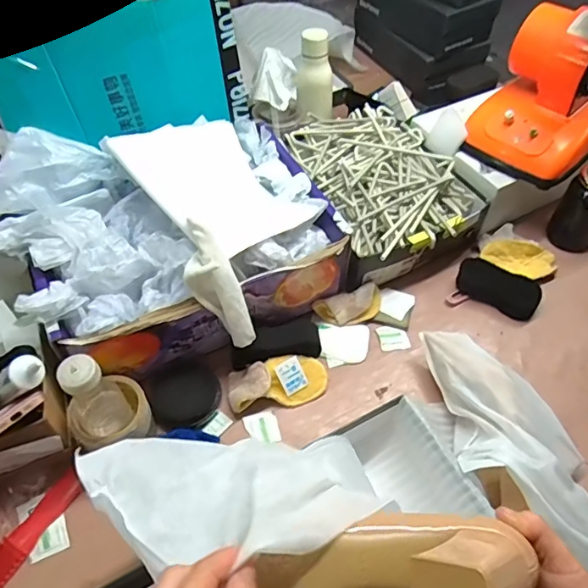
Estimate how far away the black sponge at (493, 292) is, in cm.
81.9
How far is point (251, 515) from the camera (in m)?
0.35
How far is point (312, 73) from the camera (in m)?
0.89
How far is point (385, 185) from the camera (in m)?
0.83
